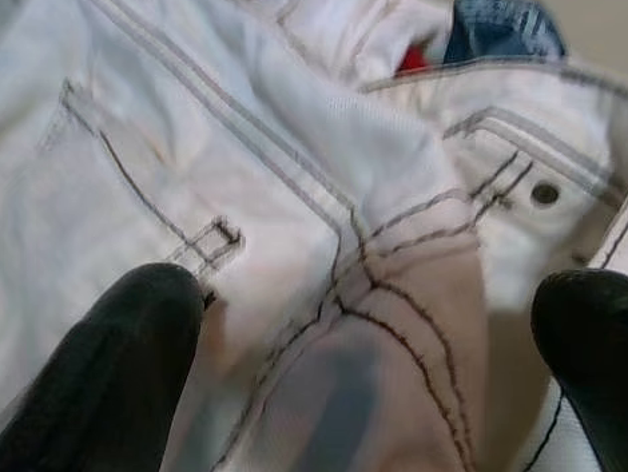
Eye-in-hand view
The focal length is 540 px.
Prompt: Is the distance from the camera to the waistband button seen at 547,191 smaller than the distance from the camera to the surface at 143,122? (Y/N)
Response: Y

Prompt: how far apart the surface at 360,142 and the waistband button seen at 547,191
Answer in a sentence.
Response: The distance of the surface at 360,142 from the waistband button seen at 547,191 is about 4.5 cm.

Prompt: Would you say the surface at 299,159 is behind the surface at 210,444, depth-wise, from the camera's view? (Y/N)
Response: Y

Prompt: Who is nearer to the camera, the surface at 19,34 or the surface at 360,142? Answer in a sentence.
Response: When the surface at 19,34 and the surface at 360,142 are compared by distance to the camera, the closer is the surface at 360,142.

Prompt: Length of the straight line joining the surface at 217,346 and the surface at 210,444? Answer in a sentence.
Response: The vector from the surface at 217,346 to the surface at 210,444 has a length of 2.0 cm.

